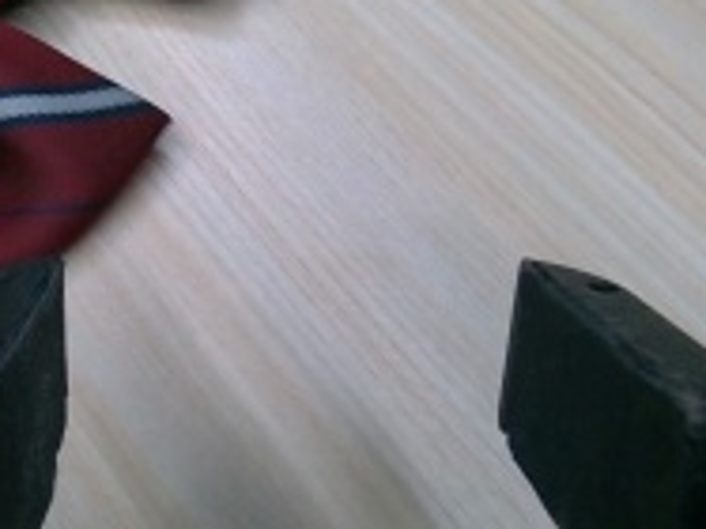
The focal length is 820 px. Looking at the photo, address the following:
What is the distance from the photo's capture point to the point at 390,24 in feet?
0.55

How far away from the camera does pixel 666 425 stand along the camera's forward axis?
2.95 inches

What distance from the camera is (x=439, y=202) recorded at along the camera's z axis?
0.15 meters

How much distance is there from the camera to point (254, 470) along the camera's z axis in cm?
13.0

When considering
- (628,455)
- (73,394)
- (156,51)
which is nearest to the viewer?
(628,455)

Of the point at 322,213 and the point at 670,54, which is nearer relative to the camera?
the point at 322,213

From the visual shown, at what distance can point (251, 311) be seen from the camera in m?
0.14

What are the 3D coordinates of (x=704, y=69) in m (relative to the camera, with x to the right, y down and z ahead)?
(0.068, -0.038, 0.175)

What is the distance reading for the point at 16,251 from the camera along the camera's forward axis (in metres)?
0.13

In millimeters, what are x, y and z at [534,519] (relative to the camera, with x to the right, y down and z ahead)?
(27, 40, 136)

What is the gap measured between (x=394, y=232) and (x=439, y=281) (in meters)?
0.01

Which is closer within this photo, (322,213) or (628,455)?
(628,455)

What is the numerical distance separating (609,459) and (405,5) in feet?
0.37

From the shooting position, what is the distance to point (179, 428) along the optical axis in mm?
130

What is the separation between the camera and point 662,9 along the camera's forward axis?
7.06 inches

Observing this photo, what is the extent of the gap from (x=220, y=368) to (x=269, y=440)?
14mm

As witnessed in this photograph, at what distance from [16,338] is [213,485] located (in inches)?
2.43

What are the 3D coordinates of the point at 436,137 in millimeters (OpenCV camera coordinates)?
(15, -24, 159)

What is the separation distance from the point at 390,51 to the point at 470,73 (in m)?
0.02

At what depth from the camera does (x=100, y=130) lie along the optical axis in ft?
0.45

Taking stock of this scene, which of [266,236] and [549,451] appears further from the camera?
[266,236]

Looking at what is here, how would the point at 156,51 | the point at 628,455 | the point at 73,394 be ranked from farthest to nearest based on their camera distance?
the point at 156,51 > the point at 73,394 > the point at 628,455
